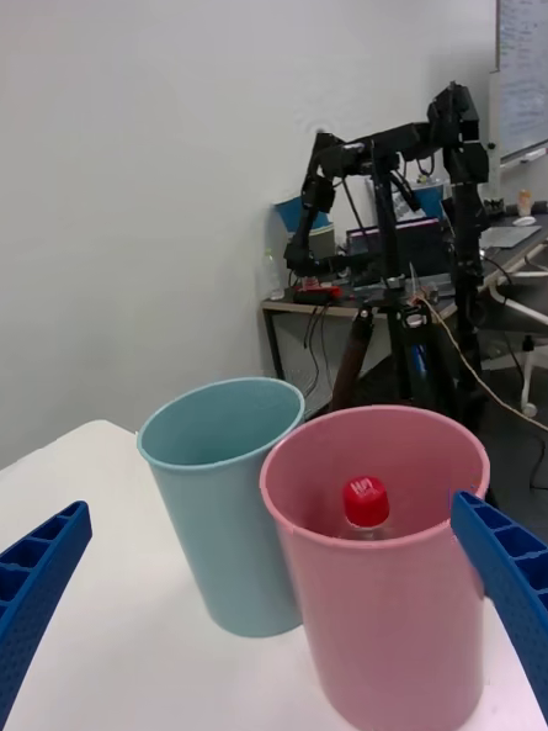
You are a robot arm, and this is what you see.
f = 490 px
The camera sees the pink bin at 384,567 at a depth of 11.4 in.
Of the pair the surface at 461,237 and the surface at 205,190, the one farther out is the surface at 205,190.
The surface at 40,67 sits deeper in the scene than the surface at 73,478, by 18.1 in.
